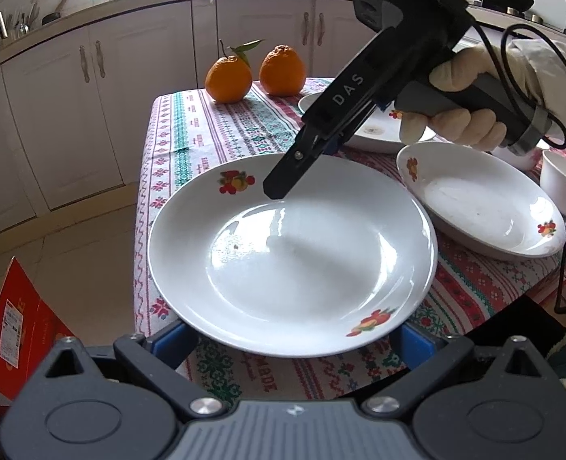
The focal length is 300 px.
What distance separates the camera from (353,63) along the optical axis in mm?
140

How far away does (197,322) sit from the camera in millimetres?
125

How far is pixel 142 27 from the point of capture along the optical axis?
30.72 inches

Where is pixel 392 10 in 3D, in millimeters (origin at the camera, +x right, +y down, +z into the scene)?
(71, -149, 154)

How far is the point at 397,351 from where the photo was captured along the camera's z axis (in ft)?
0.381

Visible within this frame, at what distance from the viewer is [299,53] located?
107.0 cm

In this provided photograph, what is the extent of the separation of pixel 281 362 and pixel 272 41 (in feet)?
3.822

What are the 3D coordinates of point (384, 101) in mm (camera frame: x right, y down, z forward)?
(71, -92, 193)

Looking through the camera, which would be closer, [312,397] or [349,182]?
[312,397]

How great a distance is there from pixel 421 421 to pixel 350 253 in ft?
0.466

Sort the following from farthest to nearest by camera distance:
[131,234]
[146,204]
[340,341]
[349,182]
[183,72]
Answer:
[131,234] → [183,72] → [146,204] → [349,182] → [340,341]

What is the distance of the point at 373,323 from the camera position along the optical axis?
132mm

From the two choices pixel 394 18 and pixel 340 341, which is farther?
pixel 394 18

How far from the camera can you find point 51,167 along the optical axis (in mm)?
926

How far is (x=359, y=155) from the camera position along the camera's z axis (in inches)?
12.84

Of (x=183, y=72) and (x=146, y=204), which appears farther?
(x=183, y=72)

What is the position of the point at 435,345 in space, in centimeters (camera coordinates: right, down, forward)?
(5.3, 4.0, 9.0)

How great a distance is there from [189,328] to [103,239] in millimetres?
1148

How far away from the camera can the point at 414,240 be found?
0.169 m

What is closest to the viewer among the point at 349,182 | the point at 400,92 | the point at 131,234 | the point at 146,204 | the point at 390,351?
the point at 390,351

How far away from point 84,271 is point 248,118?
0.913 m

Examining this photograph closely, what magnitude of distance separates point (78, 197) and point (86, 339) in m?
0.625

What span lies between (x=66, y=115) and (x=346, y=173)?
44.12 inches
